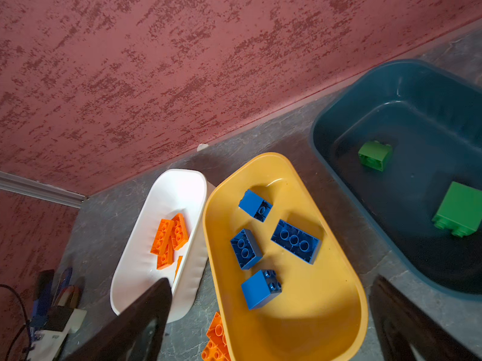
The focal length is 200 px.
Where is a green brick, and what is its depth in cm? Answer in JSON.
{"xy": [462, 208], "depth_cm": 20.1}
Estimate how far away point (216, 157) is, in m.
0.463
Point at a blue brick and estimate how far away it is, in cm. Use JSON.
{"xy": [253, 204], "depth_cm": 32.2}
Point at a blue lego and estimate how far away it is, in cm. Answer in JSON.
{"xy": [262, 287], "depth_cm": 26.7}
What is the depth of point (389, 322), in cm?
7.7
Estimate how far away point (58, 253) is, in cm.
66.8
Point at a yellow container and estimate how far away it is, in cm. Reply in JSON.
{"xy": [312, 324], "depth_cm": 25.3}
